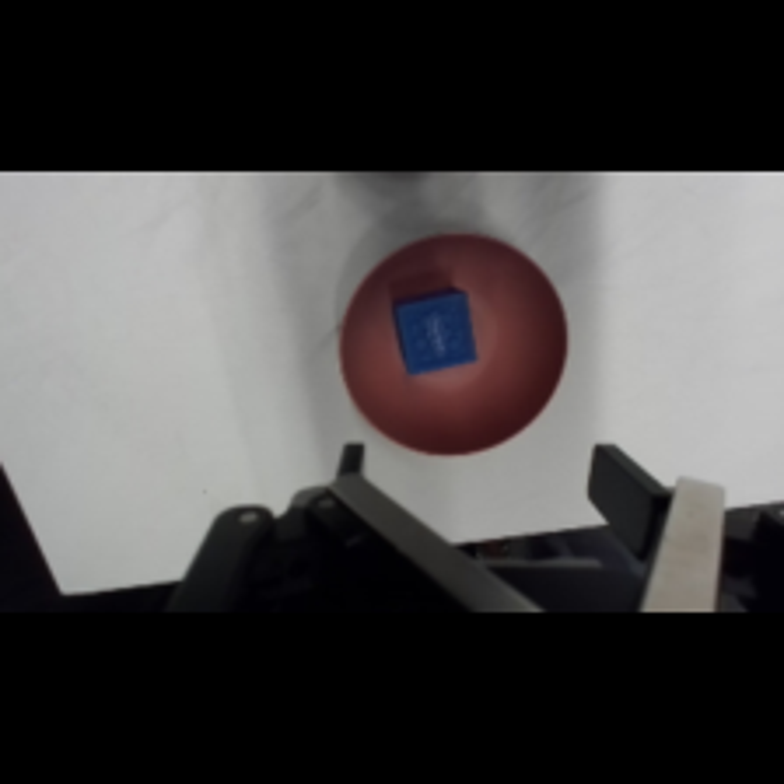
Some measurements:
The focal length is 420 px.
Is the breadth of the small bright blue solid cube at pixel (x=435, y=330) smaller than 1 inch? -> no
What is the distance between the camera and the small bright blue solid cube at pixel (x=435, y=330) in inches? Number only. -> 13.7
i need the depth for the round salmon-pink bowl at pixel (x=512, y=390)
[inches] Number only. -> 14.4
